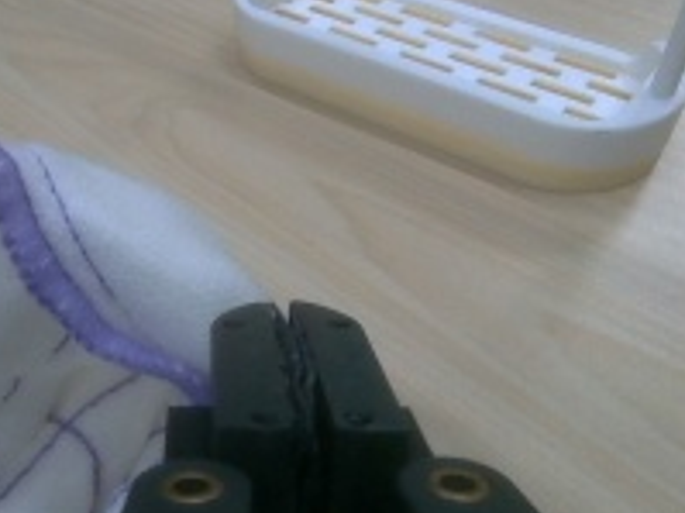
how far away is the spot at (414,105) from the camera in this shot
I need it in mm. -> ~265 mm
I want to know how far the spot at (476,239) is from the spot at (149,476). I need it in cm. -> ~18.5 cm
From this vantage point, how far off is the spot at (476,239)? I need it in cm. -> ~24.4 cm
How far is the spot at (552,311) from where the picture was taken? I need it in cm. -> ~22.5 cm
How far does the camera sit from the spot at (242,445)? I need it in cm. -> ~7.7 cm
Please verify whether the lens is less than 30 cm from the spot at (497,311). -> yes
